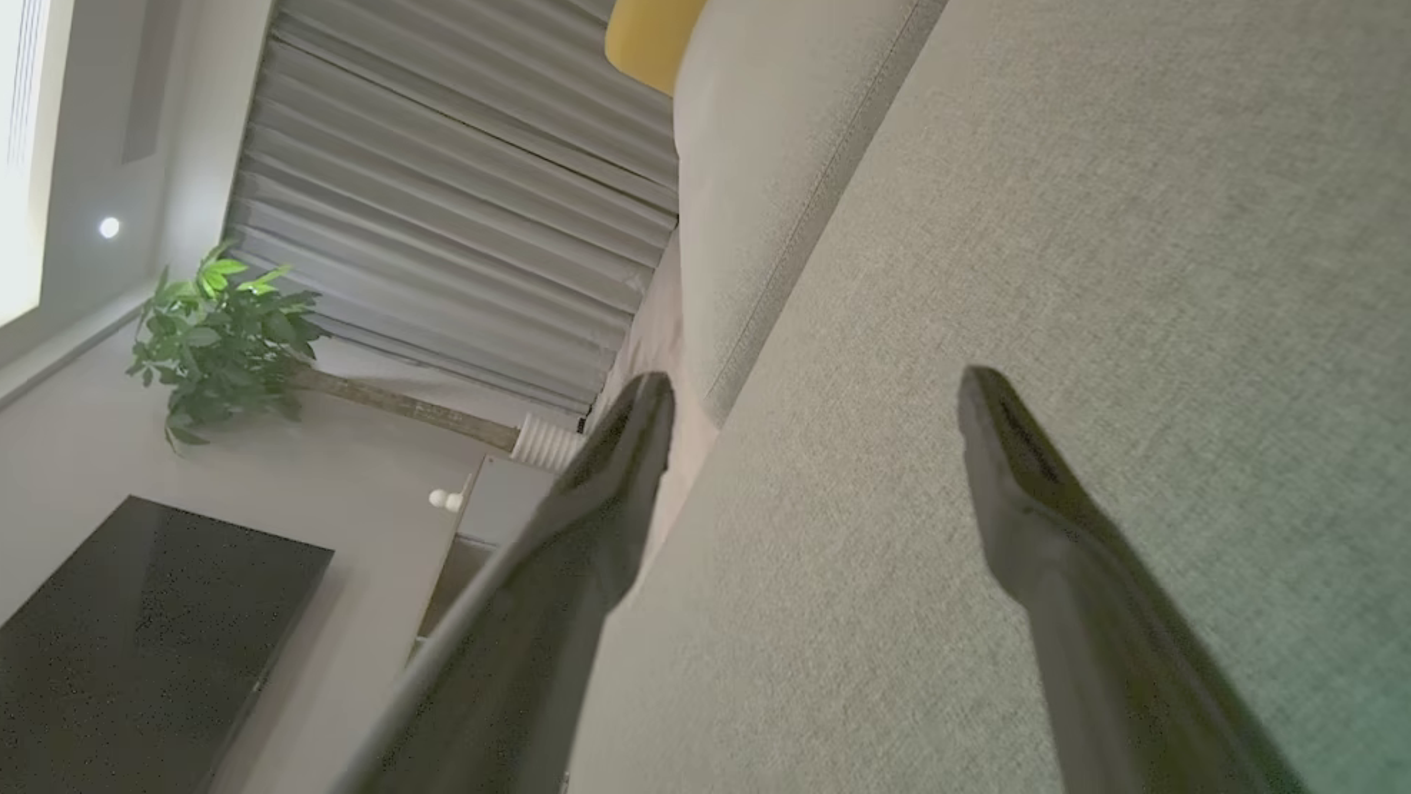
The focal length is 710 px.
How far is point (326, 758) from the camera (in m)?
2.126
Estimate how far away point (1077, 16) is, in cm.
25.0
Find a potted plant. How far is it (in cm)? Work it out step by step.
Location: (219, 338)
Opposite edges: (191, 443), (251, 269)
Size in pixels = √((251 - 191)² + (443 - 269)²) = 184 px
Actual size ≈ 77.7 cm
Depth = focal length × actual size / size in pixels = 710 × 77.7 / 184 = 299.8 cm
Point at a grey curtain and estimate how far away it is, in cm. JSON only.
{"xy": [462, 152], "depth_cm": 350.5}
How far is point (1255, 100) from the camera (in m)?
0.168
